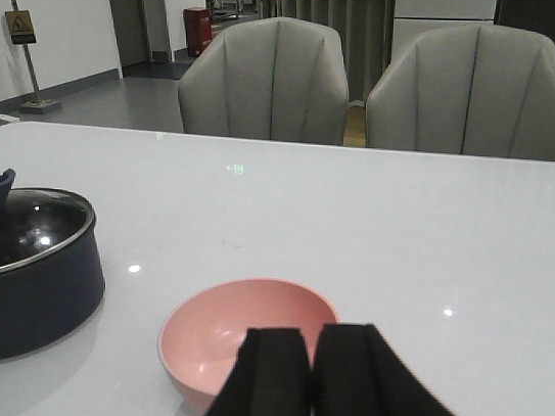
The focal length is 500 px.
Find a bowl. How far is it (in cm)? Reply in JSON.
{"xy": [201, 335], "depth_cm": 40.6}
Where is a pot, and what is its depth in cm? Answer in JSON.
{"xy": [40, 283], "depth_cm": 40.7}
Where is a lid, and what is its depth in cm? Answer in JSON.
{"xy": [40, 220], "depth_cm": 46.5}
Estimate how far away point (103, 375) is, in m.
0.41
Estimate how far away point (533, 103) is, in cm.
111.7
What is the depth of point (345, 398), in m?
0.09
